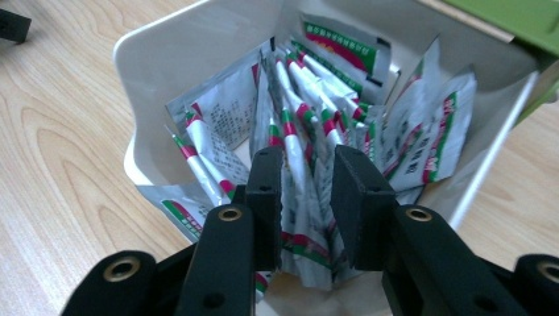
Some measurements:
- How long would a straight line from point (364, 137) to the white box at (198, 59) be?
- 95 mm.
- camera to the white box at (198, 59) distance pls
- 149 mm.
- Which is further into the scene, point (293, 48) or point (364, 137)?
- Point (293, 48).
